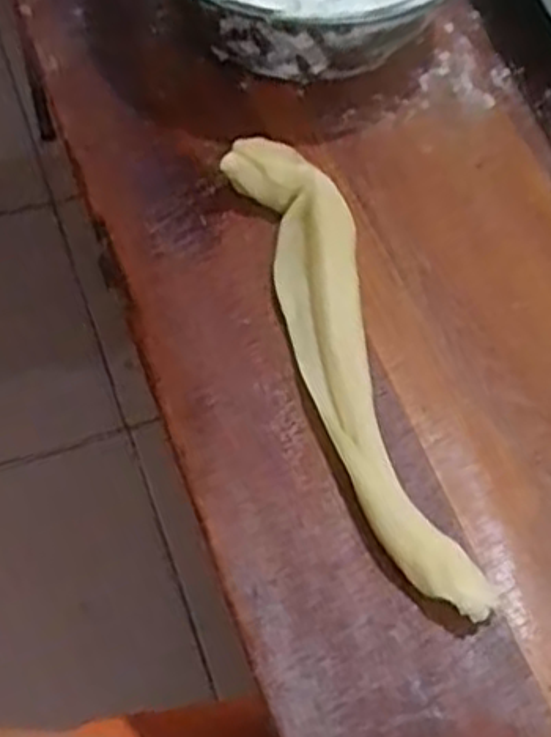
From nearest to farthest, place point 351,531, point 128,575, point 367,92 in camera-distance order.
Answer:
point 351,531 → point 367,92 → point 128,575

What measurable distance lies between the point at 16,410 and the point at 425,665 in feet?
3.244

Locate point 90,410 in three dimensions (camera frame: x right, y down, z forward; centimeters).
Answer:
(-24.8, 5.7, 129.1)

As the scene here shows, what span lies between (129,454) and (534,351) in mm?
800

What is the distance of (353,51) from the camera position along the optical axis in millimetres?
595

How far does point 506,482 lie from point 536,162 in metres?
0.230

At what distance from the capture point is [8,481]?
49.18 inches

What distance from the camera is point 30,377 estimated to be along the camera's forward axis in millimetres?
1369

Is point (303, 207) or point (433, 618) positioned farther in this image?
point (303, 207)

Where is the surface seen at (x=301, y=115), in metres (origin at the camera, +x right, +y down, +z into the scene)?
(0.018, -0.165, 0.626)

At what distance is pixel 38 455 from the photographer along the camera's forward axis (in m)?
1.259

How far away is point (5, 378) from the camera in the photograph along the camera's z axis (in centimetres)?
135.9

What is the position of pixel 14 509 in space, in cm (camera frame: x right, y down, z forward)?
(-33.8, 18.5, 125.0)

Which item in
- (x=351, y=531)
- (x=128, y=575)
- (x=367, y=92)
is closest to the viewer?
(x=351, y=531)

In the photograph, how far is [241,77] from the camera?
635 millimetres

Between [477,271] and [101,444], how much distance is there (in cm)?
77.8

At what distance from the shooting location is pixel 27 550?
125.2cm

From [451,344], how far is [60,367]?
3.088 ft

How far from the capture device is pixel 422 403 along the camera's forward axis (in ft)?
1.672

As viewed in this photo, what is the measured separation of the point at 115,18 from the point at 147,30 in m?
0.024

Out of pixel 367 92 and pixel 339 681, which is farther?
pixel 367 92

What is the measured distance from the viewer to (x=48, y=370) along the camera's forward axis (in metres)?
1.379
